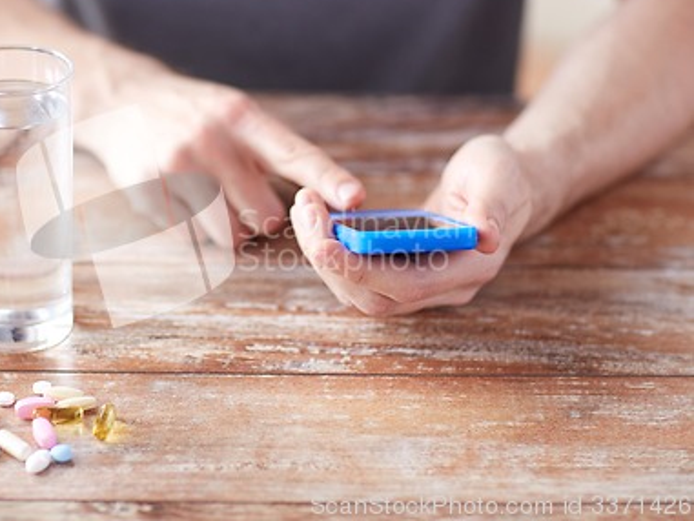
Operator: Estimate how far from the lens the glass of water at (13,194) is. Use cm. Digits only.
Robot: 87.6
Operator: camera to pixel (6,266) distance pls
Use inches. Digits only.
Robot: 34.5
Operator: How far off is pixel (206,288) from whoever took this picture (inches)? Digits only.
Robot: 37.0
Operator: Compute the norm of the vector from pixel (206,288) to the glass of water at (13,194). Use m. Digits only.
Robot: 0.122
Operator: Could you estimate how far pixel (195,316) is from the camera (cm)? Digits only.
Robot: 91.8
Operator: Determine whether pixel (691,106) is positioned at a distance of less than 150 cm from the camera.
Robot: Yes.
